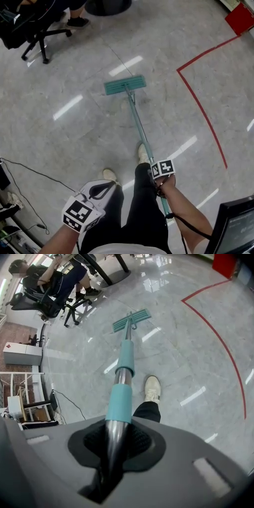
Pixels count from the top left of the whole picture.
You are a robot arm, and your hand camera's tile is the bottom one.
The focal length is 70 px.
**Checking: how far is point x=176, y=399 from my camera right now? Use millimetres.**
Looks like 446 mm.

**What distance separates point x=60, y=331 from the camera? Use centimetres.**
99.5 cm or so.

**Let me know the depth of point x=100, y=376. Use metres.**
Its depth is about 0.648 m.

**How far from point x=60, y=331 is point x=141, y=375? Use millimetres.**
Somewhere around 1793 mm.

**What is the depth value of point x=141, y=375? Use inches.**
Approximately 20.5 in.

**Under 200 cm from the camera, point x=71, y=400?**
yes

